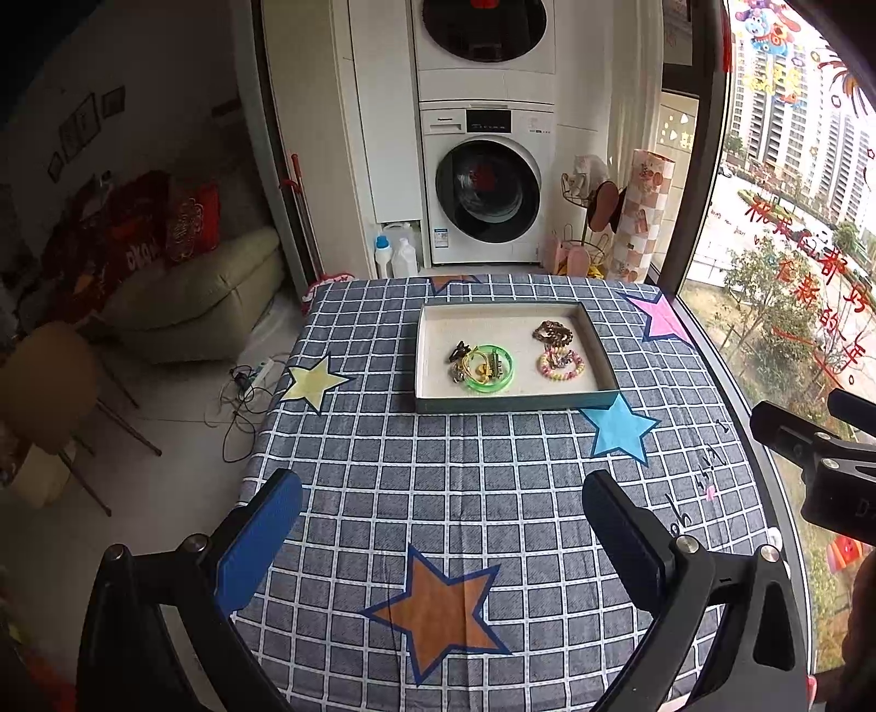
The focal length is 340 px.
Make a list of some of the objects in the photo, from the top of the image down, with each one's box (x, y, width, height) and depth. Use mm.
- white washing machine: [420, 102, 135, 163], 1244 mm
- red cushion: [165, 184, 55, 79], 1178 mm
- white detergent bottle: [374, 234, 19, 45], 1500 mm
- white detergent bottle: [392, 237, 27, 41], 1506 mm
- green bracelet: [465, 344, 49, 49], 517 mm
- colorful beaded bracelet: [538, 348, 47, 33], 494 mm
- white power strip: [244, 358, 37, 42], 1284 mm

